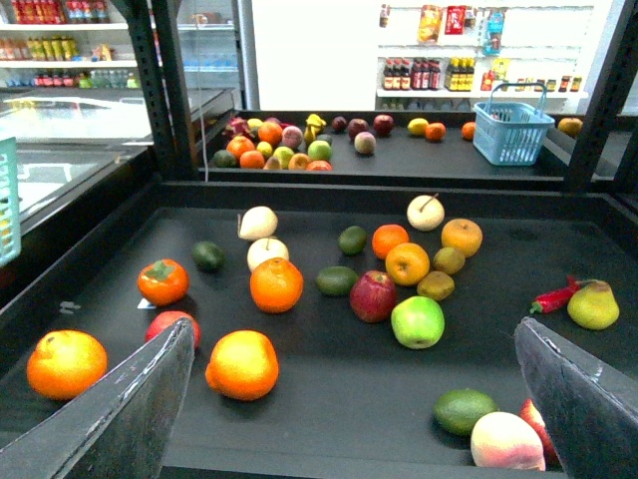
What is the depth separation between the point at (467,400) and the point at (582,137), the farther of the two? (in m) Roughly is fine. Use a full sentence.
The depth gap between the point at (467,400) and the farther point at (582,137) is 0.50 metres.

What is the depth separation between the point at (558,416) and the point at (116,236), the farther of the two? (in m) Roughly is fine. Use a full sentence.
The depth gap between the point at (558,416) and the farther point at (116,236) is 0.83 metres.

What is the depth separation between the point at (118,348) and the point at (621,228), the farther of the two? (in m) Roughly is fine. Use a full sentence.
The depth gap between the point at (118,348) and the farther point at (621,228) is 0.28 metres.

